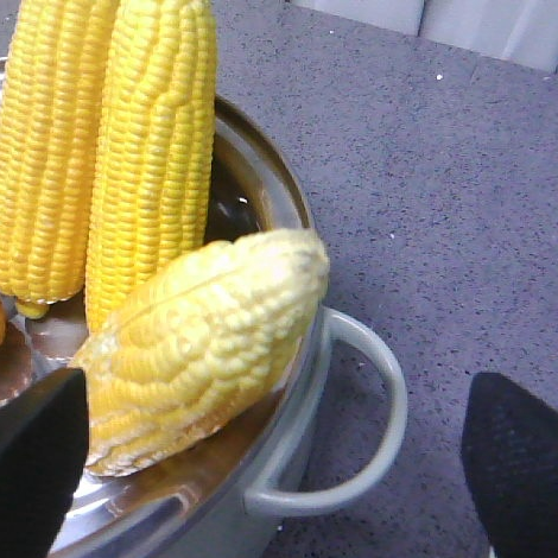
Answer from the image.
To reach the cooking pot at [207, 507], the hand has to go left.
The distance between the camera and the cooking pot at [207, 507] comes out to 17.4 cm.
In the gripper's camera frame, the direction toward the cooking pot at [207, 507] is down.
